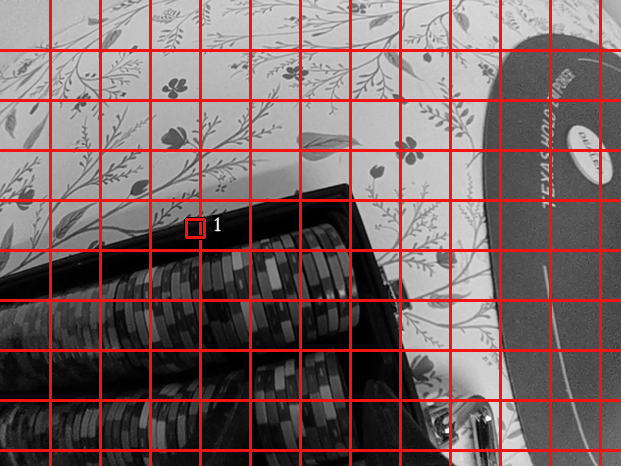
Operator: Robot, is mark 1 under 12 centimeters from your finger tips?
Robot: yes
